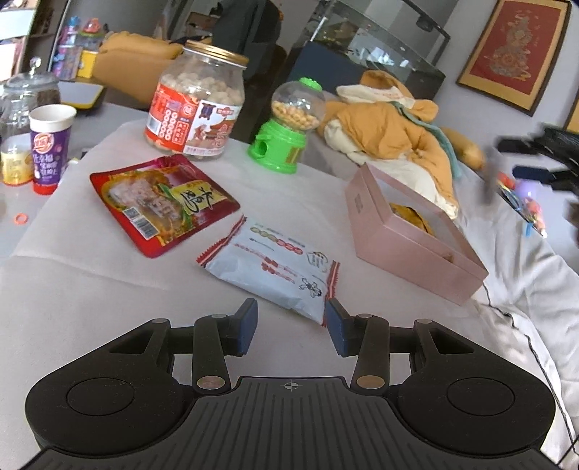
range to the orange blanket near (394, 130) (cm): 99.5
the pale blue snack packet near (275, 268) z distance from camera (cm): 19.8
closer to camera (the red snack pouch near (159, 203) vs the open pink box near (413, 231)): red snack pouch
point (154, 182) z distance from camera (cm): 21.3
camera range to the green gumball dispenser near (286, 127) (cm): 37.8
point (344, 82) range from camera (cm): 141.6
the orange blanket near (394, 130) to the pale blue snack packet near (275, 268) dist (cm): 102.2
proximity winner the white tablecloth near (109, 289) vs point (231, 120): white tablecloth near (109, 289)
